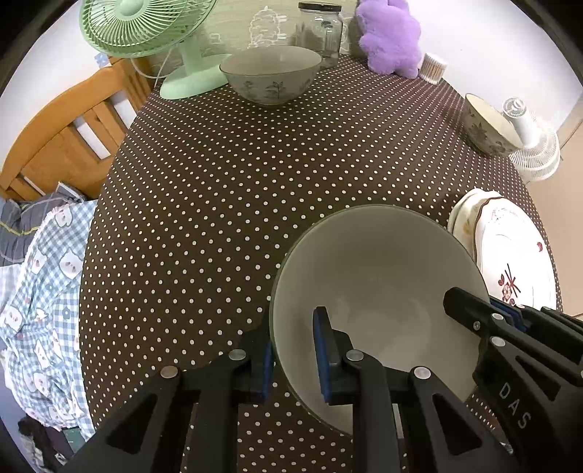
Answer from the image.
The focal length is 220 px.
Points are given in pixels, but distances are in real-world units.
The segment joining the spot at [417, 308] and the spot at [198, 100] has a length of 0.38 metres.
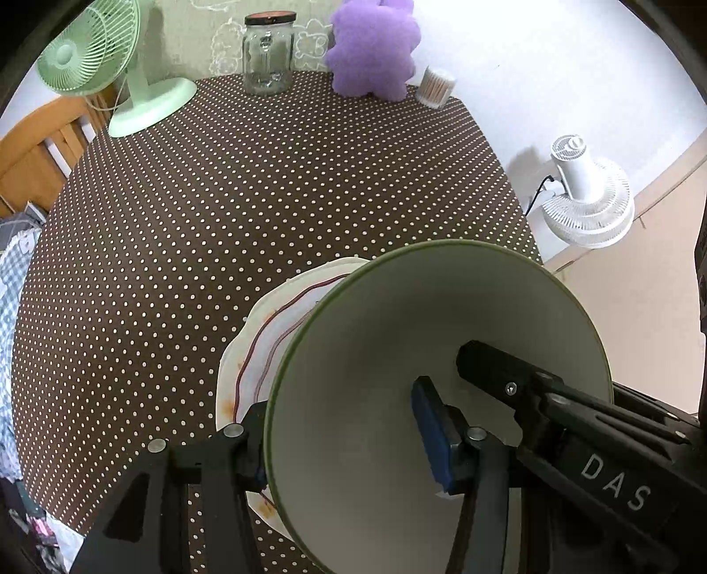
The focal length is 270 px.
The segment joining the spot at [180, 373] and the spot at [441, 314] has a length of 0.19 metres.
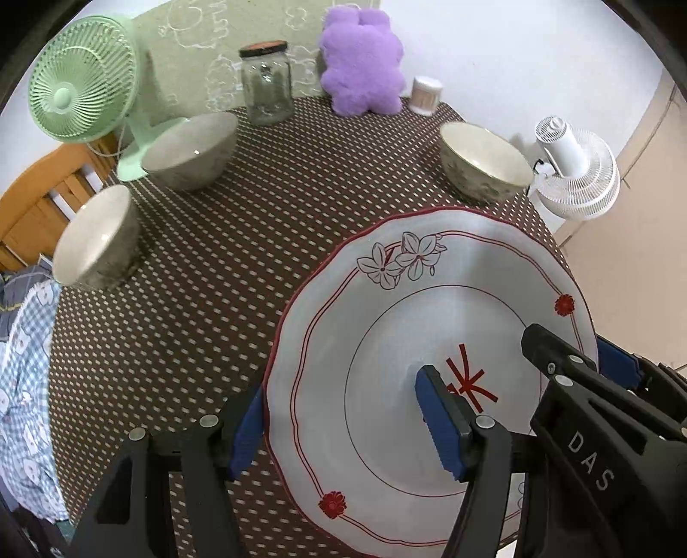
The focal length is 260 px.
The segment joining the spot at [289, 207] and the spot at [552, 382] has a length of 0.27 metres.
